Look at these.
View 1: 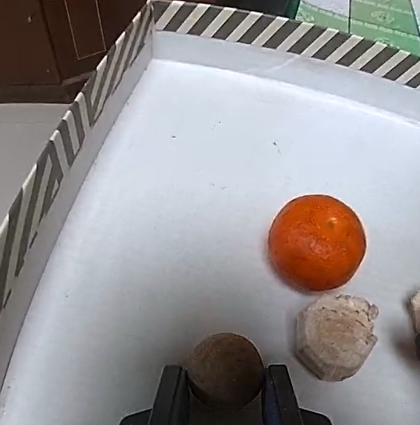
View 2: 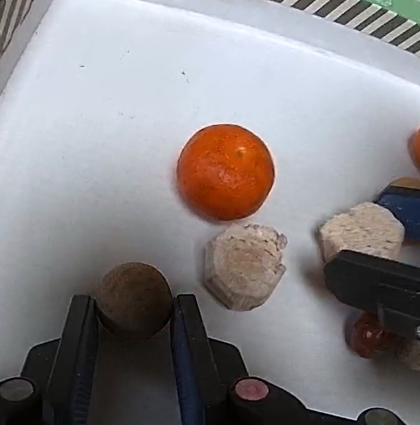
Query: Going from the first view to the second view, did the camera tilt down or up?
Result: down
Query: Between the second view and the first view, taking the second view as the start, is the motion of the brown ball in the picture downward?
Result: yes
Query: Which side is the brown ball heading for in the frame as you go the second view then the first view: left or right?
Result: right
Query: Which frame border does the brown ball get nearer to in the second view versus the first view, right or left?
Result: left
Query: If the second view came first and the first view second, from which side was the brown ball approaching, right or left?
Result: left
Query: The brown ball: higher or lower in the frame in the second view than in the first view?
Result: higher
